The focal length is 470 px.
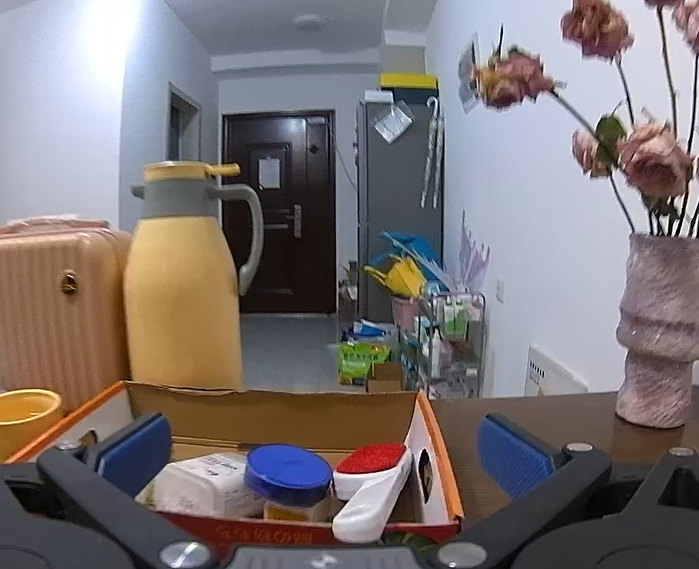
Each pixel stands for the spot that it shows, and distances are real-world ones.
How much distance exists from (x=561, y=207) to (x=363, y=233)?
1851mm

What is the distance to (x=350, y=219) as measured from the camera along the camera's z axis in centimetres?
454.4

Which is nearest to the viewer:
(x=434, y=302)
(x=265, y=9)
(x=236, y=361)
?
(x=236, y=361)

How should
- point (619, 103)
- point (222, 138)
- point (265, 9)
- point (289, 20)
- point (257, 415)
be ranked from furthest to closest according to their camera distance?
point (222, 138), point (289, 20), point (265, 9), point (619, 103), point (257, 415)

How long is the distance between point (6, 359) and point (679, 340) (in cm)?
82.8

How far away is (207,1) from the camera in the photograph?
3039 millimetres

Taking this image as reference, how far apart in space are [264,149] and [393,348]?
275.2cm

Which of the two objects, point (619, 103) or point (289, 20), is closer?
point (619, 103)

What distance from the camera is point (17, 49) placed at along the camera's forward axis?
2.397 meters

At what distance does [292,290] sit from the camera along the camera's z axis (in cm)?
470.6

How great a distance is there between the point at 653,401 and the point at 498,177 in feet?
4.999

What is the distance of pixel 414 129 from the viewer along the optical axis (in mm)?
2965

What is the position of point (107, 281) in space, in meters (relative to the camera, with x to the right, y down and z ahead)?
(-0.277, -0.006, 0.491)

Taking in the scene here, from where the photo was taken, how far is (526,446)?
0.347 ft

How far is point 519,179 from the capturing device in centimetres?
162.3

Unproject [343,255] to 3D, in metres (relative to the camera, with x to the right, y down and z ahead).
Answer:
(-0.061, -0.276, 4.572)

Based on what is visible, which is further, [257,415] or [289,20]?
[289,20]

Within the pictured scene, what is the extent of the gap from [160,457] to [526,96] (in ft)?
1.392

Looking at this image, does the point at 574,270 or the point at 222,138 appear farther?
the point at 222,138

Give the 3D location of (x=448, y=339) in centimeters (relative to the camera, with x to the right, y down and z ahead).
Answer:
(43.4, 23.9, 203.1)

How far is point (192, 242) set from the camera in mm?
500

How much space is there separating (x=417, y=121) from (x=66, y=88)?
91.10 inches

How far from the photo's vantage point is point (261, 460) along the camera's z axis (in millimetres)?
333
